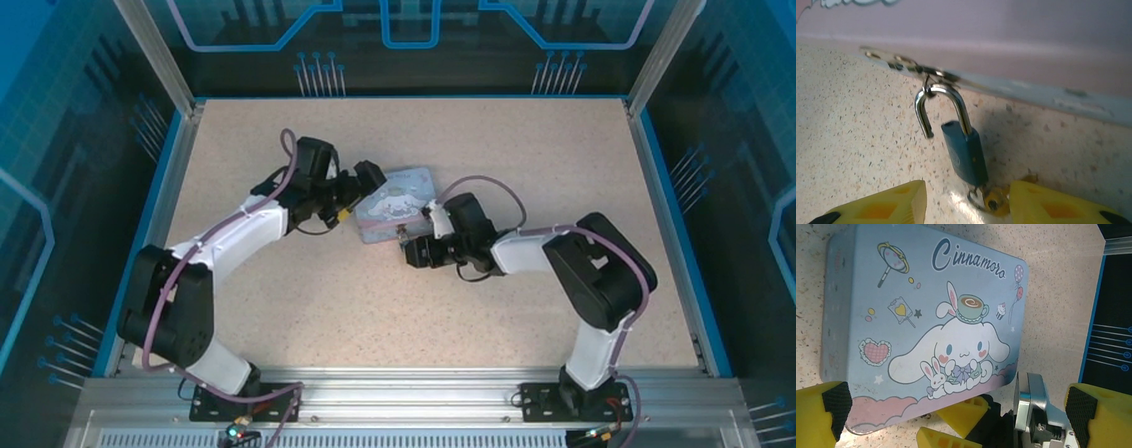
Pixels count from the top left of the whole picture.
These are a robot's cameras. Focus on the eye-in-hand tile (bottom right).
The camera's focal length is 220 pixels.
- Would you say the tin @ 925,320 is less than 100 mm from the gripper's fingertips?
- yes
